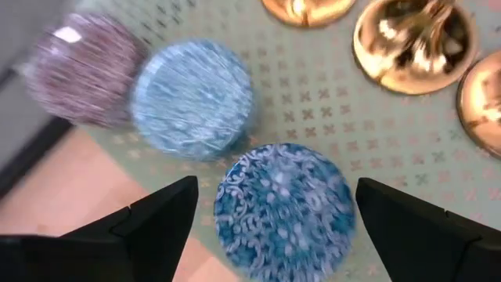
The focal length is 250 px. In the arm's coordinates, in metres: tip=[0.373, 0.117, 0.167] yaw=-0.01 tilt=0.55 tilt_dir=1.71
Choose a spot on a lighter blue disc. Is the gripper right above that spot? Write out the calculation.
Lighter blue disc: pixel (192, 99)
Going straight down, the gripper lands at: (276, 187)
Offset right in the picture ≈ -0.039 m
Offset up in the picture ≈ 0.043 m
Picture right, in the arm's axes = (cos(yaw), sin(yaw)) = (cos(-0.01), sin(-0.01)) = (1.000, -0.010)
Picture up, in the arm's axes = (-sin(yaw), cos(yaw)) = (0.010, 1.000)
Move = offset right * picture right + offset up * picture up = -0.039 * (1.000, -0.010) + 0.043 * (0.010, 1.000) = (-0.039, 0.043) m
Target = tip + move = (0.373, 0.117) + (-0.039, 0.043) = (0.334, 0.160) m
Distance to move = sqrt((-0.039)^2 + 0.043^2) = 0.058 m
Lined up (within 0.02 m)? 0.058 >= 0.02, so no
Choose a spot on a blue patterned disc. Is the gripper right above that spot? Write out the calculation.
Blue patterned disc: pixel (283, 207)
Going straight down, the gripper lands at: (276, 187)
Offset right in the picture ≈ 0.003 m
Offset up in the picture ≈ -0.008 m
Picture right, in the arm's axes = (cos(yaw), sin(yaw)) = (cos(-0.01), sin(-0.01)) = (1.000, -0.010)
Picture up, in the arm's axes = (-sin(yaw), cos(yaw)) = (0.010, 1.000)
Move = offset right * picture right + offset up * picture up = 0.003 * (1.000, -0.010) + (-0.008) * (0.010, 1.000) = (0.003, -0.008) m
Target = tip + move = (0.373, 0.117) + (0.003, -0.008) = (0.376, 0.109) m
Distance to move = sqrt(0.003^2 + (-0.008)^2) = 0.009 m
Lined up (within 0.02 m)? 0.009 < 0.02, so yes
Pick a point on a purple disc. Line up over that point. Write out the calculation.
Purple disc: pixel (84, 74)
Going straight down, the gripper lands at: (276, 187)
Offset right in the picture ≈ -0.100 m
Offset up in the picture ≈ 0.060 m
Picture right, in the arm's axes = (cos(yaw), sin(yaw)) = (cos(-0.01), sin(-0.01)) = (1.000, -0.010)
Picture up, in the arm's axes = (-sin(yaw), cos(yaw)) = (0.010, 1.000)
Move = offset right * picture right + offset up * picture up = -0.100 * (1.000, -0.010) + 0.060 * (0.010, 1.000) = (-0.099, 0.061) m
Target = tip + move = (0.373, 0.117) + (-0.099, 0.061) = (0.274, 0.178) m
Distance to move = sqrt((-0.099)^2 + 0.061^2) = 0.116 m
Lined up to begin with (within 0.02 m)? 0.116 >= 0.02, so no
